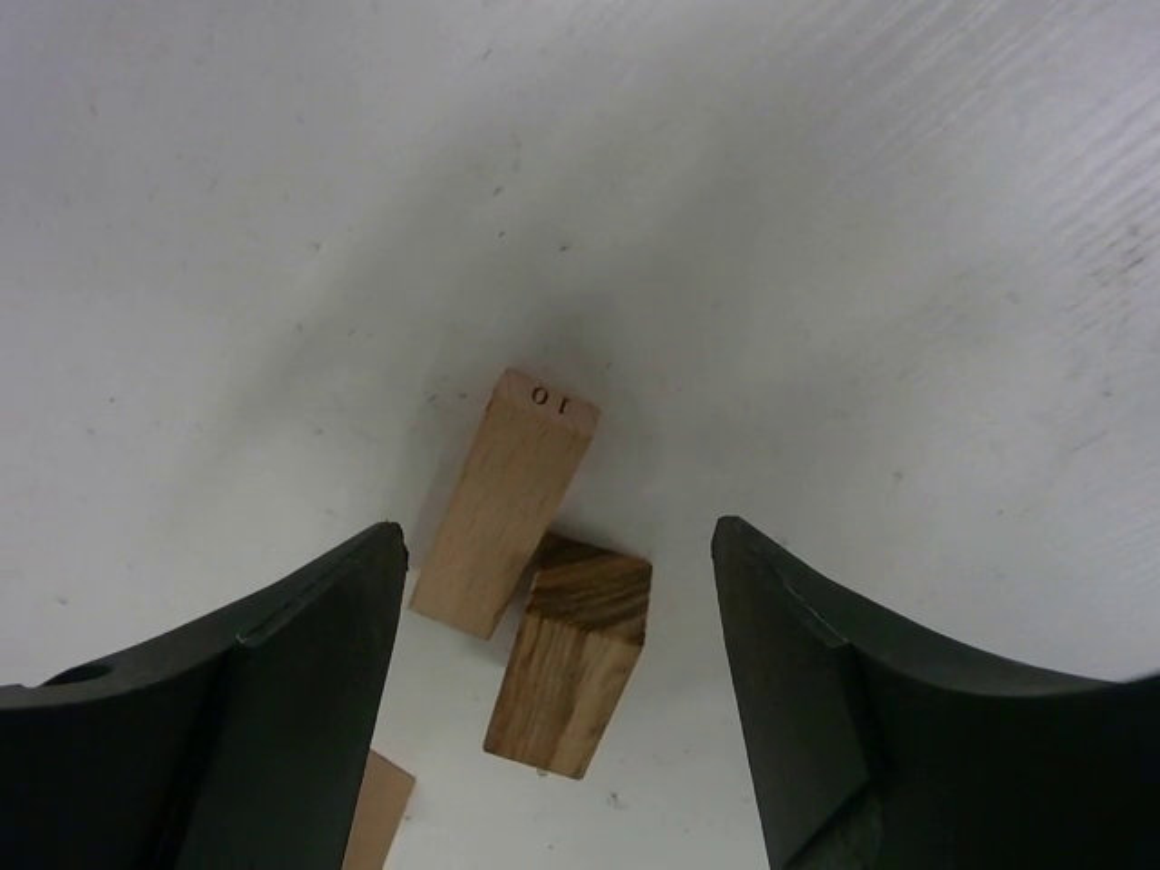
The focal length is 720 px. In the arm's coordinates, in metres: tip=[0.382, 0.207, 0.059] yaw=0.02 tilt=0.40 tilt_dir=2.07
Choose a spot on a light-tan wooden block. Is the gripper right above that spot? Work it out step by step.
Light-tan wooden block: pixel (385, 792)
Going straight down, the gripper lands at: (575, 487)
Gap right in the picture ≈ -0.073 m
Gap up in the picture ≈ -0.141 m
Picture right, in the arm's axes = (cos(yaw), sin(yaw)) = (cos(0.02), sin(0.02)) = (1.000, 0.020)
Picture up, in the arm's axes = (-sin(yaw), cos(yaw)) = (-0.020, 1.000)
Move = gap right × picture right + gap up × picture up = -0.073 × (1.000, 0.020) + (-0.141) × (-0.020, 1.000) = (-0.070, -0.142) m
New position = tip + move = (0.382, 0.207) + (-0.070, -0.142) = (0.312, 0.065) m
Distance to move = √((-0.070)² + (-0.142)²) = 0.158 m
Lined up (within 0.02 m)? 0.158 ≥ 0.02, so no
